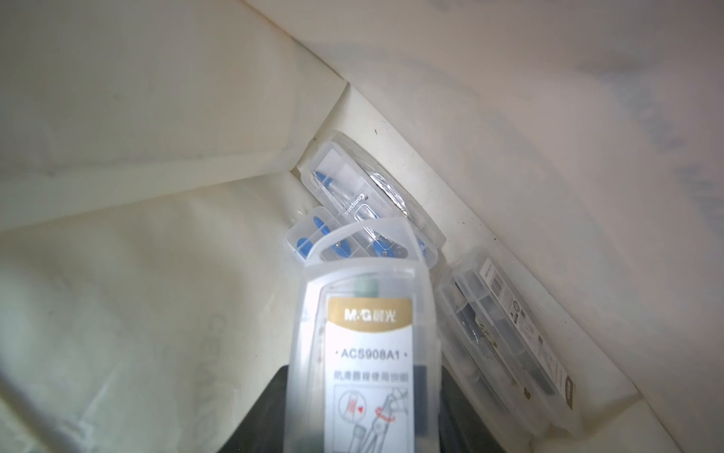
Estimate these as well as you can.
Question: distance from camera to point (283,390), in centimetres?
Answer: It's 8.1 cm away.

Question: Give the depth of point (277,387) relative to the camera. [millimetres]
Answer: Looks like 80 mm.

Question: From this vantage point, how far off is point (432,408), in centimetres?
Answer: About 7.3 cm from the camera.

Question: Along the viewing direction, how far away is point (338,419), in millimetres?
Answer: It's about 70 mm away.

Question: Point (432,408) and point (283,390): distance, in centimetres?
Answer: It comes to 4.6 cm.

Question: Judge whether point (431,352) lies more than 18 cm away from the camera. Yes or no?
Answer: no

